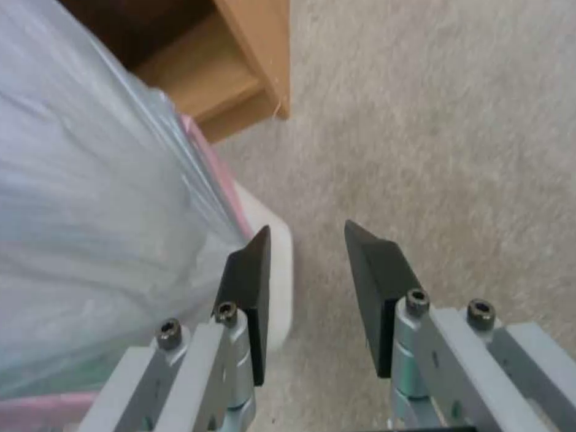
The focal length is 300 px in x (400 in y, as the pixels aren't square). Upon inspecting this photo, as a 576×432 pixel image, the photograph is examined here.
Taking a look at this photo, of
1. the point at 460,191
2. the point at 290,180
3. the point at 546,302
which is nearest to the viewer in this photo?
the point at 546,302

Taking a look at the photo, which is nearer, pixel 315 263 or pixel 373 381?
pixel 373 381

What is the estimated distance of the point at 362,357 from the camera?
0.326 meters

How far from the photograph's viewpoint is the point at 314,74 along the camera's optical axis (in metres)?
0.502

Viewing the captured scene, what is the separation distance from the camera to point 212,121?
21.33 inches

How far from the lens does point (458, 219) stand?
1.072ft

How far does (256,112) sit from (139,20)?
0.419 m

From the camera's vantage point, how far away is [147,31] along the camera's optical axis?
66.8 centimetres

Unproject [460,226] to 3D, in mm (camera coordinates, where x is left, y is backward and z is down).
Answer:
(-188, -324, 9)

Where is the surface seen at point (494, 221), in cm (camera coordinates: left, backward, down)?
(-21.6, -31.1, 0.5)

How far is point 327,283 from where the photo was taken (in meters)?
0.372

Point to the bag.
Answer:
(84, 197)

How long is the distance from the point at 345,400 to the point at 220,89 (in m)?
0.389

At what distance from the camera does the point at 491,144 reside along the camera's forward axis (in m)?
0.339

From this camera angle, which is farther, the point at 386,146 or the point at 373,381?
the point at 386,146

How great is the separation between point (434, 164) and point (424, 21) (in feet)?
0.614

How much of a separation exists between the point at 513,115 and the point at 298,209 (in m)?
0.272

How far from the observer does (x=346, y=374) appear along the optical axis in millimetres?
329
